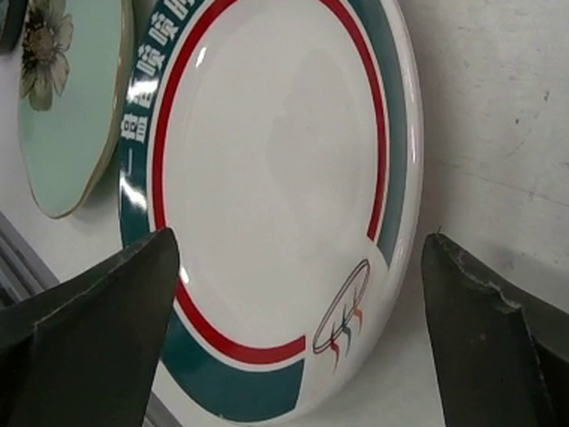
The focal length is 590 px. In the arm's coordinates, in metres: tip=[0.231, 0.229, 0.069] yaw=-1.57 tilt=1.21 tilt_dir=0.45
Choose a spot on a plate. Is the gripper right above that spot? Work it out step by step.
Plate: pixel (271, 126)
Going straight down, the gripper lands at: (387, 246)
Error right in the image ≈ -0.079 m
Error up in the image ≈ 0.050 m
Image right, in the arm's axes = (cos(yaw), sin(yaw)) = (cos(-1.57), sin(-1.57)) = (0.001, -1.000)
Image up, in the arm's axes = (-sin(yaw), cos(yaw)) = (1.000, 0.001)
Move = error right * image right + error up * image up = -0.079 * (0.001, -1.000) + 0.050 * (1.000, 0.001) = (0.050, 0.079) m
Goal = tip + move = (0.231, 0.229) + (0.050, 0.079) = (0.281, 0.308) m
Length of the move = sqrt(0.050^2 + 0.079^2) = 0.093 m
Lined up (within 0.02 m)? 0.093 >= 0.02, so no
